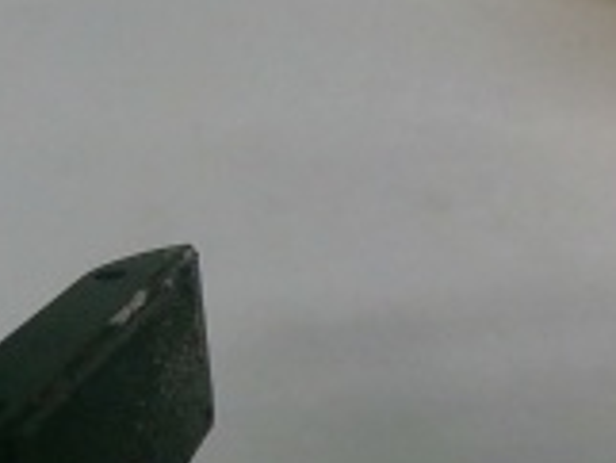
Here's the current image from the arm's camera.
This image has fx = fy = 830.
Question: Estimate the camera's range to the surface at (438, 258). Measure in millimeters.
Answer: Somewhere near 165 millimeters.

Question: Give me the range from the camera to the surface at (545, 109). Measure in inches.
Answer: It's about 7.3 inches away.

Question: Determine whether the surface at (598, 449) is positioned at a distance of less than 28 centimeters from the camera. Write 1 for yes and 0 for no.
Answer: 1

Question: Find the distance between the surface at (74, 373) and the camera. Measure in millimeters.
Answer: The depth is 73 millimeters.

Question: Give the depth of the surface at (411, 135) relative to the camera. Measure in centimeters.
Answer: 18.4 centimeters, roughly.

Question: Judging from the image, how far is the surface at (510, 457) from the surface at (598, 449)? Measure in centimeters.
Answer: Straight line: 1.6 centimeters.

